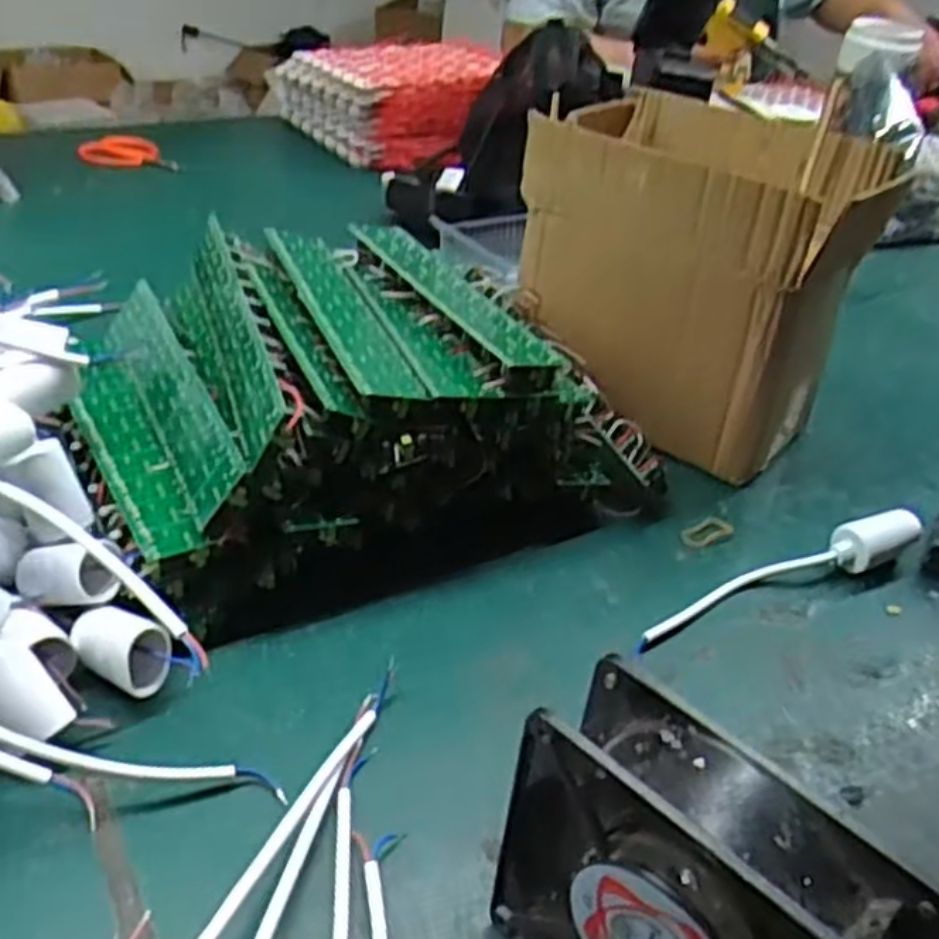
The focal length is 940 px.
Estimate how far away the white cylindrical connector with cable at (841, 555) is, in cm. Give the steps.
Edges: (645, 630), (923, 531)
Physical span ≈ 15.8 cm
Span in pixels = √((923 − 645)² + (630 − 531)²) = 295 px
Depth = focal length × physical span / span in pixels = 940 × 15.8 / 295 = 50.3 cm
